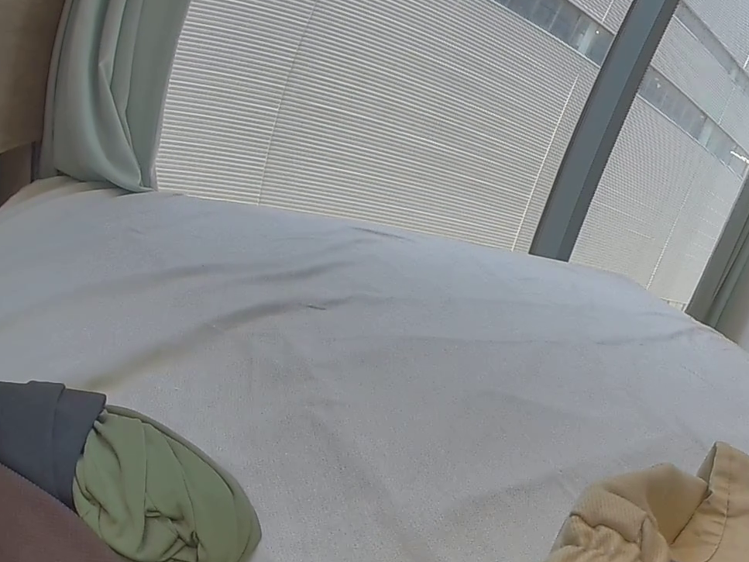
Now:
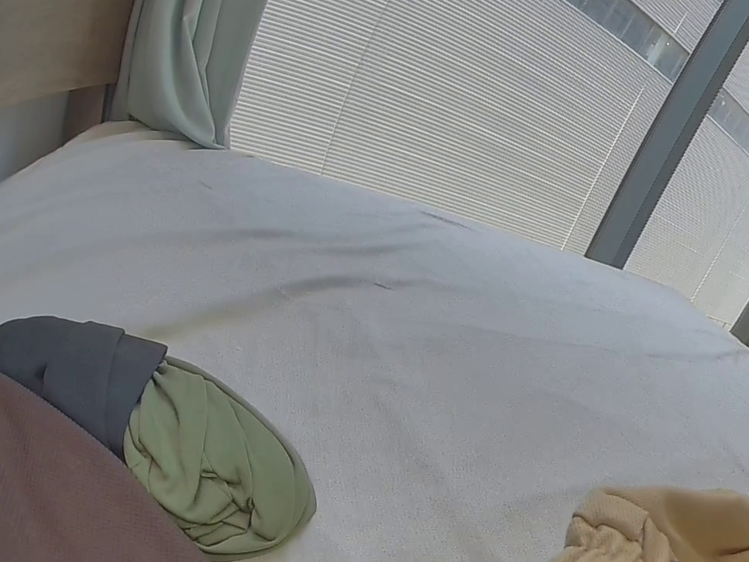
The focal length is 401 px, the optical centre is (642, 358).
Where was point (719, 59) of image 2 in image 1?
[643, 39]
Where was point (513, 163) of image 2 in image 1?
[445, 167]
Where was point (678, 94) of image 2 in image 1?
[605, 78]
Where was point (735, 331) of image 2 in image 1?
[689, 309]
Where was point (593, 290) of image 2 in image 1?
[537, 285]
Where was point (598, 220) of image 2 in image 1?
[539, 214]
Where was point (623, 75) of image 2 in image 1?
[554, 67]
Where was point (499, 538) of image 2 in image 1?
[447, 543]
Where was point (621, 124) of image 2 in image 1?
[550, 115]
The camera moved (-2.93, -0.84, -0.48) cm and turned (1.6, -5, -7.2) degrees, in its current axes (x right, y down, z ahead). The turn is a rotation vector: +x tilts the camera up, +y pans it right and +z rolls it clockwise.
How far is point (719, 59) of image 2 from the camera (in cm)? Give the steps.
Same point in image 1: (643, 39)
Lens distortion: too large to triangulate
Depth ≈ 123.9 cm
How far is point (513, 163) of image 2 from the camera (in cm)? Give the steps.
Same point in image 1: (445, 167)
Lens distortion: too large to triangulate
Depth ≈ 119.0 cm
